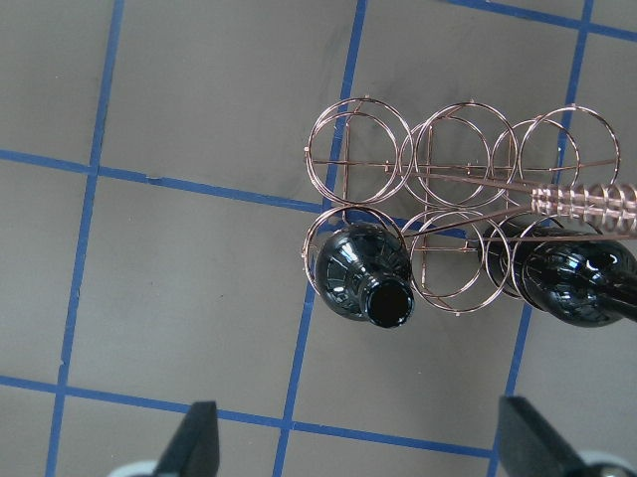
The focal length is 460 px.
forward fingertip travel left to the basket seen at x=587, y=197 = 2cm.
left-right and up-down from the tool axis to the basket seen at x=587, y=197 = Right by 9cm and up by 7cm.
